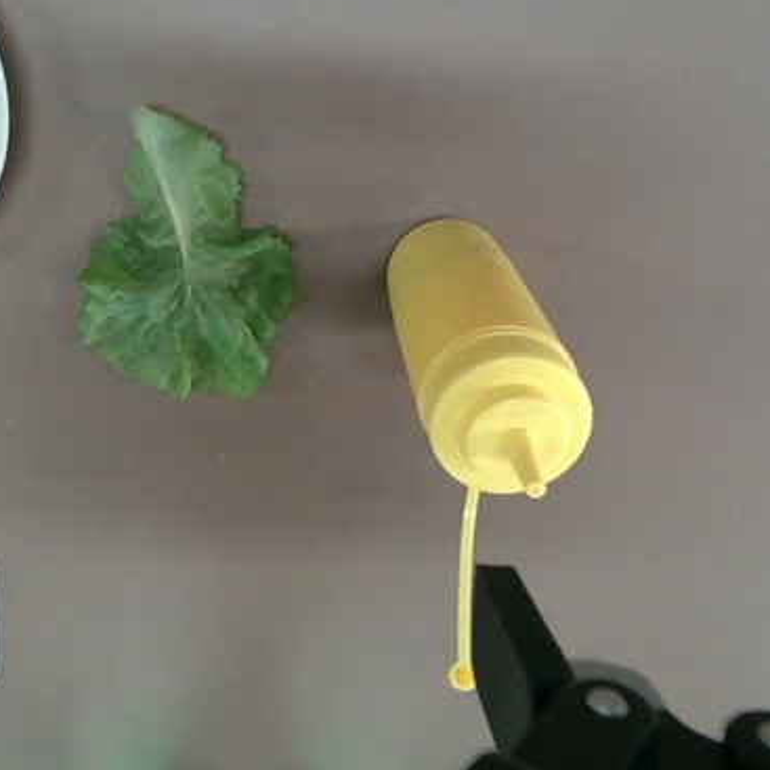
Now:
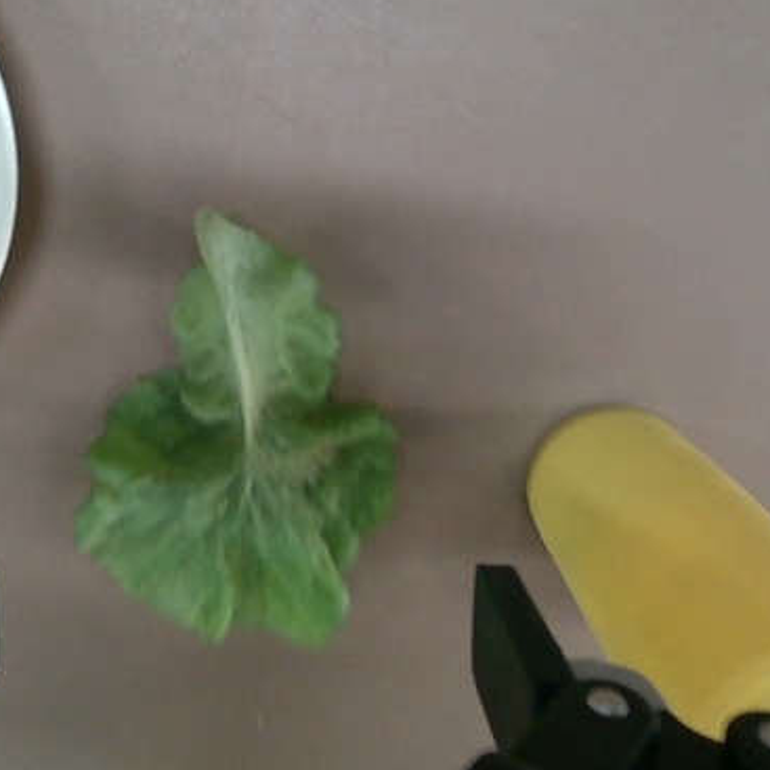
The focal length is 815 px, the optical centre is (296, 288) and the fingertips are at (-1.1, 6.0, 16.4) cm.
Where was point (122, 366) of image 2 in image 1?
[97, 216]
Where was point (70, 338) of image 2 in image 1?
[58, 200]
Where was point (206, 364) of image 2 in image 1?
[152, 209]
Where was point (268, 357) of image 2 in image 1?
[191, 200]
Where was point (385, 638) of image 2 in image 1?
[301, 391]
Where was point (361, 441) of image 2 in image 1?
[261, 253]
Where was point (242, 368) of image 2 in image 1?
[172, 209]
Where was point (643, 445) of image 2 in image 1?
[449, 239]
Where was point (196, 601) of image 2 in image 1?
[165, 373]
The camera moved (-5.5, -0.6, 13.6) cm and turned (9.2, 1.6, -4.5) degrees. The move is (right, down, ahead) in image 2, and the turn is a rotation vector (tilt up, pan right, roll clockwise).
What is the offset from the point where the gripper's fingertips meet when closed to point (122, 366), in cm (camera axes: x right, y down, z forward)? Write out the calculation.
Same point in image 1: (97, 216)
Lens distortion: small
Without the rotation = (97, 216) rotated by (-9.2, -1.6, 4.5) degrees = (74, 331)
Disparity in x = 74 - 122 = -48 px
Pixels from centre = 74 - 296 = -222 px
Depth = (focal length * move right - pixels from centre * move ahead) / disparity = (815 * (-5.5) - (-222) * 13.6) / (-48) = (-4482.5 - (-3019.2)) / (-48) = -1463.3 / (-48) = 30.5 cm
Right of the camera = (x - centre x) * depth / focal length = (122 - 296) * 30.5 / 815 = -6.5 cm
Down from the camera = (y - centre y) * depth / focal length = (366 - 288) * 30.5 / 815 = 2.9 cm
Offset = (right, down, depth) - fingertips = (-6.5, 2.9, 30.5) - (-1.1, 6.0, 16.4) = (-5.4, -3.1, 14.1) cm
Would closing now pinch that exact spot? no
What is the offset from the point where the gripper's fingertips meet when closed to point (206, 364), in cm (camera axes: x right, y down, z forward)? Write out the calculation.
Same point in image 1: (152, 209)
Lens distortion: small
Without the rotation = (152, 209) rotated by (-9.2, -1.6, 4.5) degrees = (130, 328)
Disparity in x = 130 - 206 = -76 px
Pixels from centre = 130 - 296 = -166 px
Depth = (focal length * move right - pixels from centre * move ahead) / disparity = (815 * (-5.5) - (-166) * 13.6) / (-76) = (-4482.5 - (-2257.6)) / (-76) = -2224.9 / (-76) = 29.3 cm
Right of the camera = (x - centre x) * depth / focal length = (206 - 296) * 29.3 / 815 = -3.2 cm
Down from the camera = (y - centre y) * depth / focal length = (364 - 288) * 29.3 / 815 = 2.7 cm
Offset = (right, down, depth) - fingertips = (-3.2, 2.7, 29.3) - (-1.1, 6.0, 16.4) = (-2.1, -3.3, 12.9) cm
Would closing now pinch that exact spot? no
